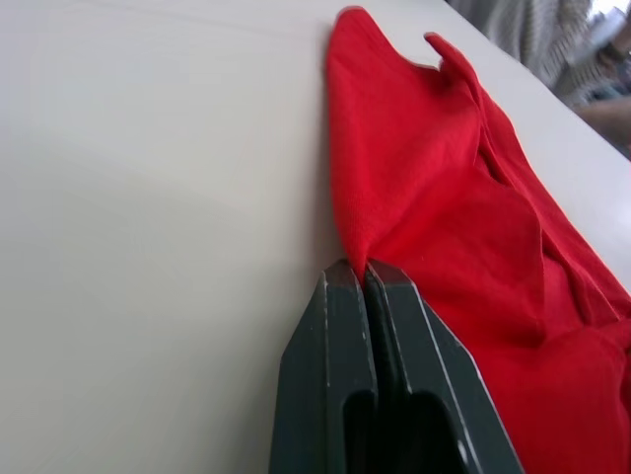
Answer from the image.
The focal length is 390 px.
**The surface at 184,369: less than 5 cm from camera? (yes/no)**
No.

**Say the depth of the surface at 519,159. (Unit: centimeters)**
22.7 cm.

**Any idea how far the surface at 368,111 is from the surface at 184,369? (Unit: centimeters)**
13.0 cm.

